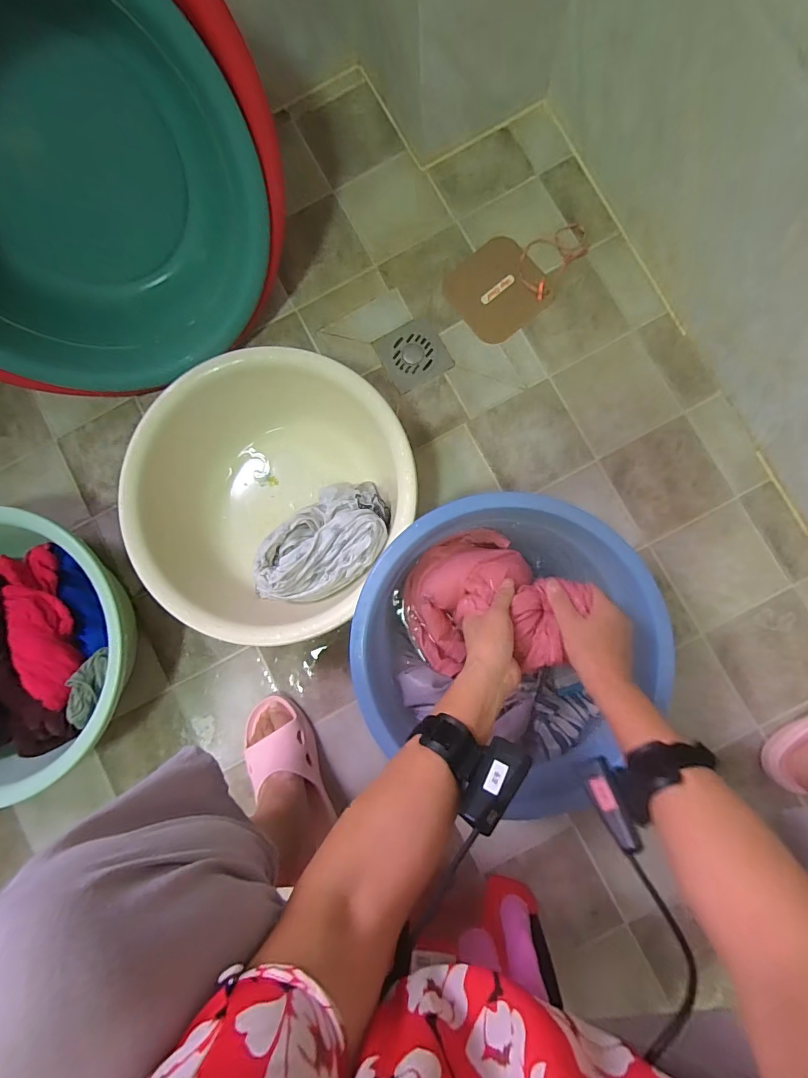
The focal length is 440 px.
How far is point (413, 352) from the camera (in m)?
0.719
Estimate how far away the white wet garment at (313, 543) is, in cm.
64.5
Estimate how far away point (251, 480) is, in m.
0.574
